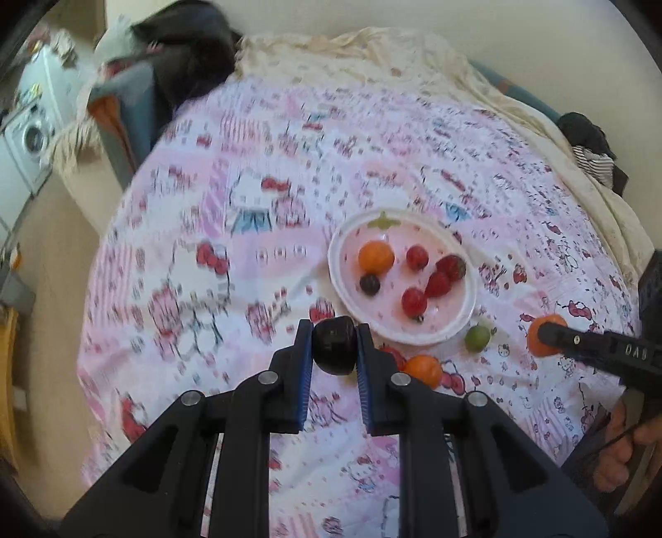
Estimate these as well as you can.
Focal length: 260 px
<question>Tell me by how much the dark berry @ (x=370, y=284) is farther from the camera than the dark round fruit @ (x=334, y=350). Reply in plain English.</question>
<answer>Roughly 19.1 cm farther from the camera.</answer>
<question>Say whether the white plate @ (x=467, y=308) sits closer to the lens than the spot at (x=348, y=351) does.</question>
<answer>No.</answer>
<question>How far would I have to move to get from the spot at (x=482, y=343) to the white plate @ (x=467, y=308) in a straight line? Reply in plain English.</question>
<answer>~4.9 cm</answer>
<question>Give me the direct distance from the dark round fruit @ (x=334, y=350) to the spot at (x=200, y=177). Reply in plain English.</question>
<answer>Estimated: 33.2 cm.</answer>
<question>In this picture, how far from the camera is the spot at (x=243, y=138)? Reply in plain English.</question>
<answer>40.0 cm.</answer>
<question>For this image, determine the depth of the green fruit @ (x=477, y=337). Reply in plain English.</question>
<answer>Its depth is about 25.2 cm.</answer>
